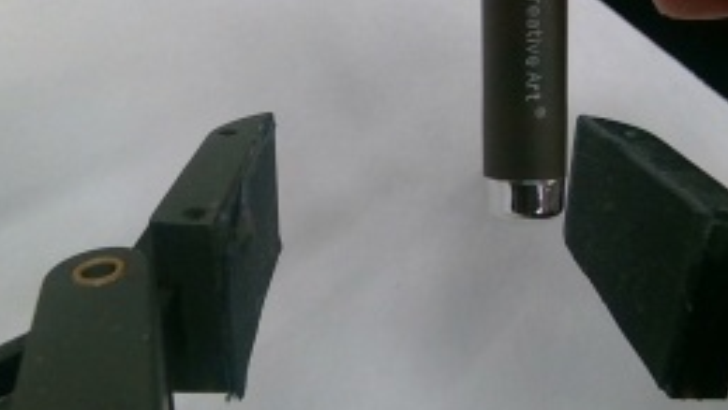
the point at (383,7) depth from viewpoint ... 27.2 cm
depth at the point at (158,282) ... 7.5 cm
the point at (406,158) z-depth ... 22.3 cm
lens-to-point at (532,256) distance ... 22.0 cm
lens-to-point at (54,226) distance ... 15.6 cm
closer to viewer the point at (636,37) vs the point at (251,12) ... the point at (251,12)
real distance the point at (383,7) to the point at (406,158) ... 8.9 cm
